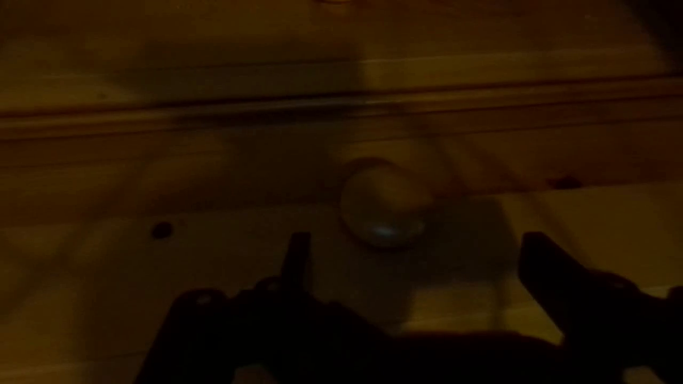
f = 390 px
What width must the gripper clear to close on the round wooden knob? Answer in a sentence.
Side to side, the width of the round wooden knob is about 4.2cm.
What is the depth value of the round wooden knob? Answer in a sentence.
In camera coordinates, the round wooden knob has a depth of 18.8cm.
